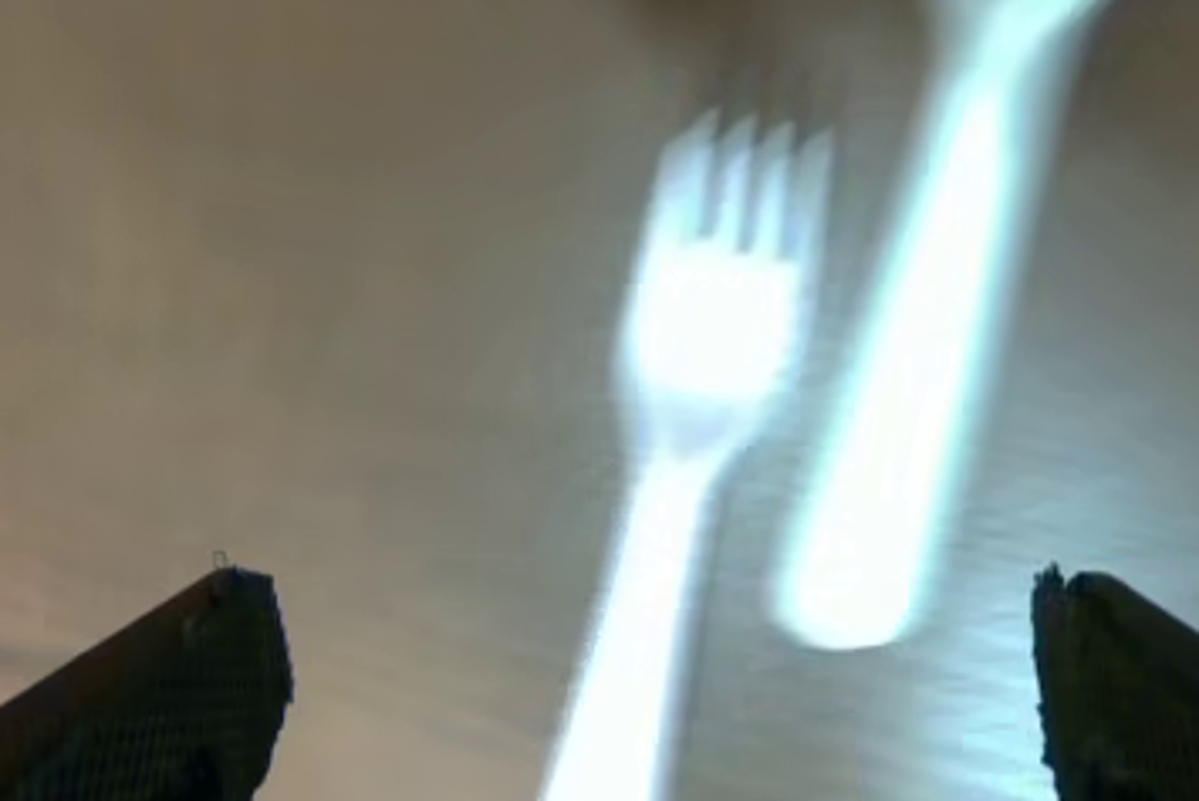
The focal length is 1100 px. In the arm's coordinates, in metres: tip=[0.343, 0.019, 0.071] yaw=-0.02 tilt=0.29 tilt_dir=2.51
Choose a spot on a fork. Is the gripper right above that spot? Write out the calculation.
Fork: at (717, 305)
Spot straight below the gripper: (763, 318)
Error right in the image ≈ -0.007 m
Error up in the image ≈ 0.002 m
Image right, in the arm's axes = (cos(yaw), sin(yaw)) = (cos(-0.02), sin(-0.02)) = (1.000, -0.020)
Image up, in the arm's axes = (-sin(yaw), cos(yaw)) = (0.020, 1.000)
Move = error right × image right + error up × image up = -0.007 × (1.000, -0.020) + 0.002 × (0.020, 1.000) = (-0.007, 0.002) m
Target = tip + move = (0.343, 0.019) + (-0.007, 0.002) = (0.336, 0.021) m
Length of the move = √((-0.007)² + 0.002²) = 0.007 m
Lined up (within 0.02 m)? 0.007 < 0.02, so yes
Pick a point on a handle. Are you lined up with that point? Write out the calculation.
Handle: at (606, 785)
Spot straight below the gripper: (763, 318)
Error right in the image ≈ -0.027 m
Error up in the image ≈ -0.099 m
Image right, in the arm's axes = (cos(yaw), sin(yaw)) = (cos(-0.02), sin(-0.02)) = (1.000, -0.020)
Image up, in the arm's axes = (-sin(yaw), cos(yaw)) = (0.020, 1.000)
Move = error right × image right + error up × image up = -0.027 × (1.000, -0.020) + (-0.099) × (0.020, 1.000) = (-0.029, -0.098) m
Target = tip + move = (0.343, 0.019) + (-0.029, -0.098) = (0.314, -0.079) m
Length of the move = √((-0.029)² + (-0.098)²) = 0.102 m
Lined up (within 0.02 m)? 0.102 ≥ 0.02, so no
